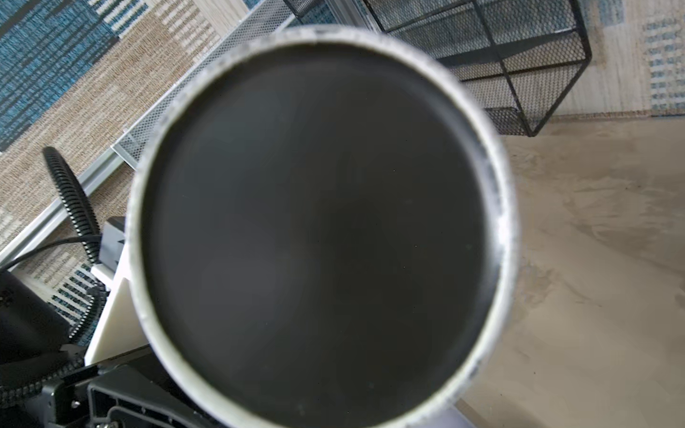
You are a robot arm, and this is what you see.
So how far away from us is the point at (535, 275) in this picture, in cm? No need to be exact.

Looks like 38 cm.

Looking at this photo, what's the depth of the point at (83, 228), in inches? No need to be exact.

About 8 in.

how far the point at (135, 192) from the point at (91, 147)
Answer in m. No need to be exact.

Best guess: 0.62 m.

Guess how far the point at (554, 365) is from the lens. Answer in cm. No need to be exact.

Around 31 cm.

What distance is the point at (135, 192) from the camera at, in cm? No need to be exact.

Somewhere near 6 cm.

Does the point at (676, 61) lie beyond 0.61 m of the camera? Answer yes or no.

No

